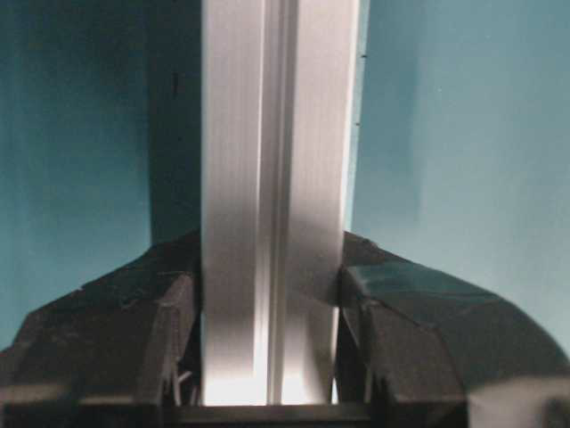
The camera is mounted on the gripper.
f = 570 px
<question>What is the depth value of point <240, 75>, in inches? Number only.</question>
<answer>4.2</answer>
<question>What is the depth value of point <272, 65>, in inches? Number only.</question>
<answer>4.2</answer>
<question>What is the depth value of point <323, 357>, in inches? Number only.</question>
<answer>4.6</answer>
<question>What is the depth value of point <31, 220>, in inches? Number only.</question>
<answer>6.1</answer>
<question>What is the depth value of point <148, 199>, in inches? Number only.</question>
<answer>6.0</answer>
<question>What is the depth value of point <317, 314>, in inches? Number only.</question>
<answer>4.5</answer>
